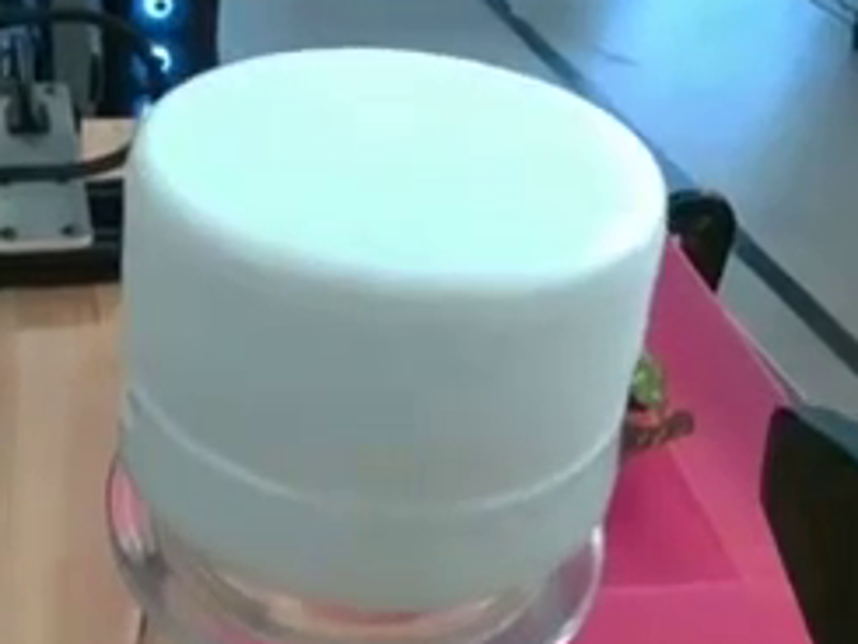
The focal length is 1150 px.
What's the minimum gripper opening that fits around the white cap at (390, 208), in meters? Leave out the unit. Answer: 0.026
